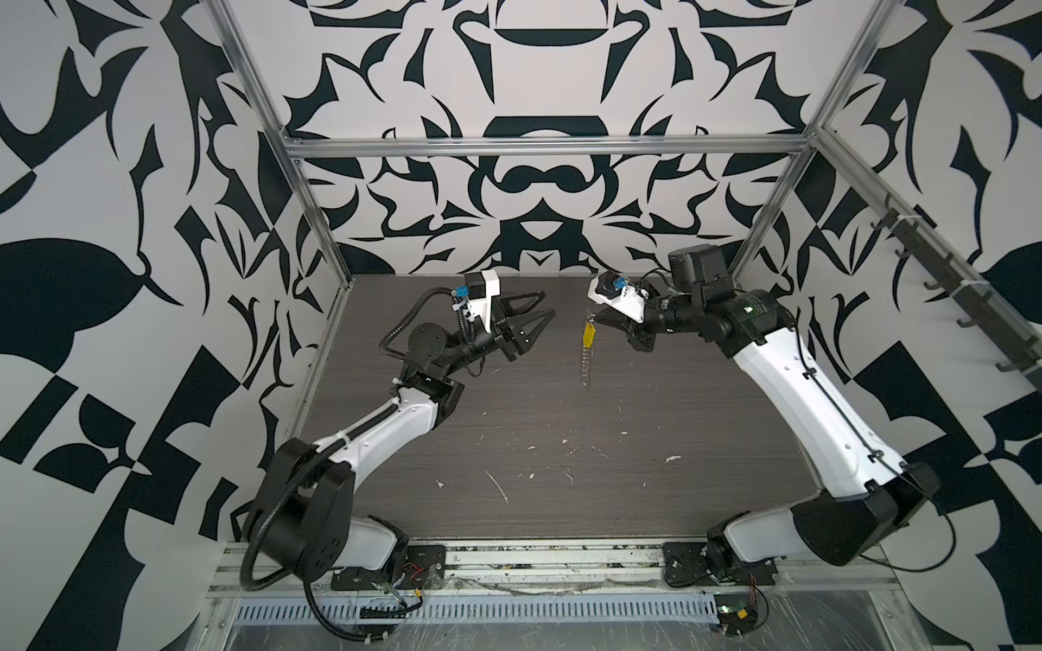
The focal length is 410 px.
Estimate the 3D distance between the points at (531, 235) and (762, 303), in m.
0.759
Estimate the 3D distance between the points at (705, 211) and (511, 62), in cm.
63.6
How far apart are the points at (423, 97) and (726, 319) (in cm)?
75.9
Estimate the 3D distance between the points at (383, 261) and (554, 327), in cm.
77.1
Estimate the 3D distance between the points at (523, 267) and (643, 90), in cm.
56.3
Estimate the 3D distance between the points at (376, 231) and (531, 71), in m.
0.589
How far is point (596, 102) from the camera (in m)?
0.890
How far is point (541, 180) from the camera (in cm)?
104.4
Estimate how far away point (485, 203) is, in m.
1.090
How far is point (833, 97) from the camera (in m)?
0.856
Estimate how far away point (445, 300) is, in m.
0.597
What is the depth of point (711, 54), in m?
0.822
